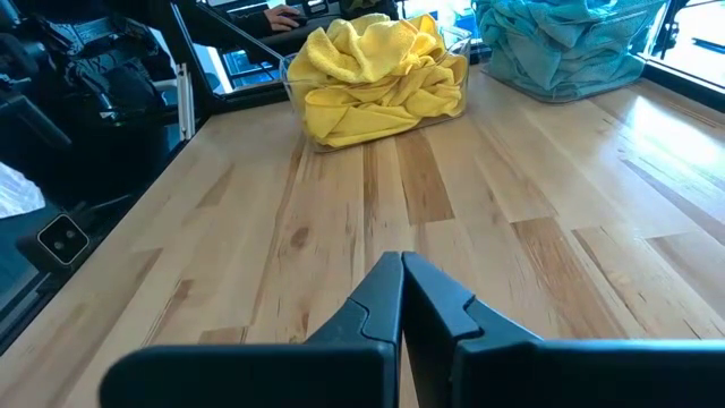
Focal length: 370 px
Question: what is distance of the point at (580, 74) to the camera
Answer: 48 cm

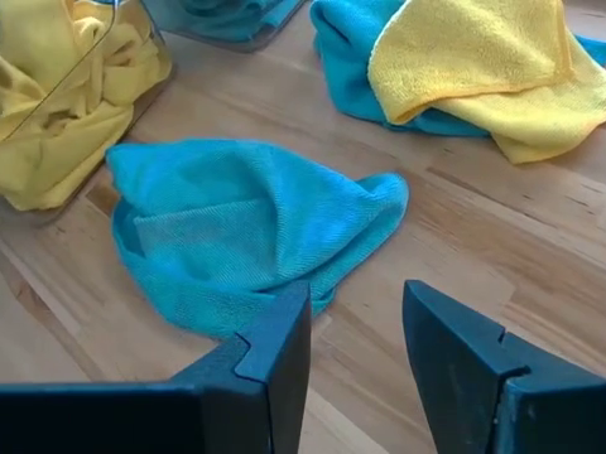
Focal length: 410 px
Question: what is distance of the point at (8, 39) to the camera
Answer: 35 cm

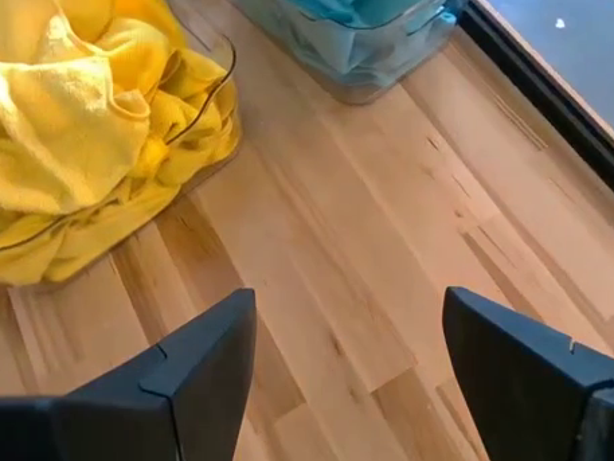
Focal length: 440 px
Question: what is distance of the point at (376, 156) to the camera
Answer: 40 cm

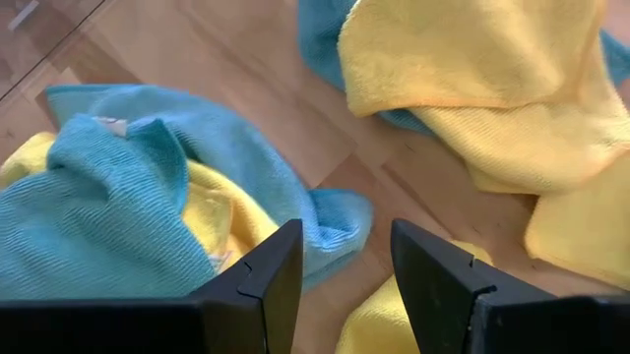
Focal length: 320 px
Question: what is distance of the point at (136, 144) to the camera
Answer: 21 cm

